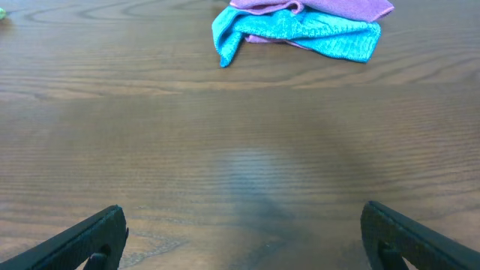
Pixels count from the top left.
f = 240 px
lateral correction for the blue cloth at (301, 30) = right
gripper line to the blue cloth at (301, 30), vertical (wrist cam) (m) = up 0.063
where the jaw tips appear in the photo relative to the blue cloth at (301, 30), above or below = below
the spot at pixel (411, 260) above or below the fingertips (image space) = below
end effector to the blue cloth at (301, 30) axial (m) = 0.283
